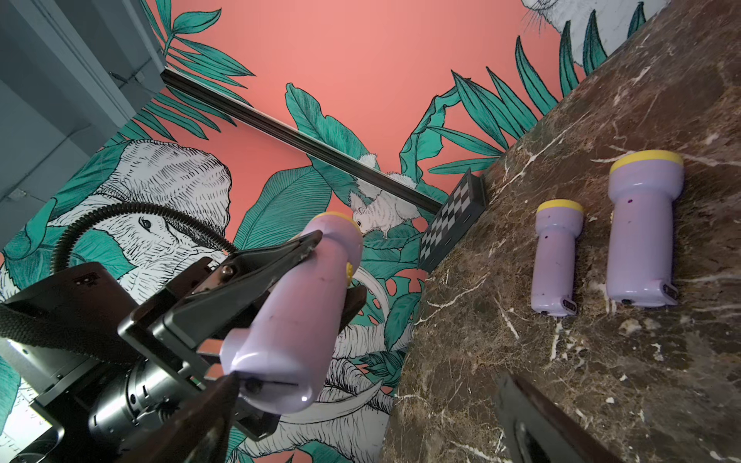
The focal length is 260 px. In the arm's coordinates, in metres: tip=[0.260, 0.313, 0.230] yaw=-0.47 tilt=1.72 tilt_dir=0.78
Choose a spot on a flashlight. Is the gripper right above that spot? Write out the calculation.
Flashlight: at (289, 320)
Spot straight below the gripper: (368, 386)
Error right in the image ≈ 0.004 m
Error up in the image ≈ 0.009 m
Image right, in the arm's axes = (cos(yaw), sin(yaw)) = (cos(-0.47), sin(-0.47)) = (0.892, -0.453)
Image up, in the arm's axes = (-sin(yaw), cos(yaw)) = (0.453, 0.892)
Move = error right · image right + error up · image up = 0.004 · (0.892, -0.453) + 0.009 · (0.453, 0.892) = (0.008, 0.006) m
Goal = tip + move = (0.260, 0.313) + (0.008, 0.006) = (0.268, 0.319) m
Distance to move = √(0.008² + 0.006²) = 0.010 m
Lined up (within 0.02 m)? 0.010 < 0.02, so yes
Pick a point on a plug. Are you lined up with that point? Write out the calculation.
Plug: at (209, 352)
Spot straight below the gripper: (368, 386)
Error right in the image ≈ -0.042 m
Error up in the image ≈ 0.036 m
Image right, in the arm's axes = (cos(yaw), sin(yaw)) = (cos(-0.47), sin(-0.47)) = (0.892, -0.453)
Image up, in the arm's axes = (-sin(yaw), cos(yaw)) = (0.453, 0.892)
Move = error right · image right + error up · image up = -0.042 · (0.892, -0.453) + 0.036 · (0.453, 0.892) = (-0.021, 0.051) m
Goal = tip + move = (0.260, 0.313) + (-0.021, 0.051) = (0.239, 0.364) m
Distance to move = √((-0.021)² + 0.051²) = 0.055 m
Lined up (within 0.02 m)? 0.055 ≥ 0.02, so no
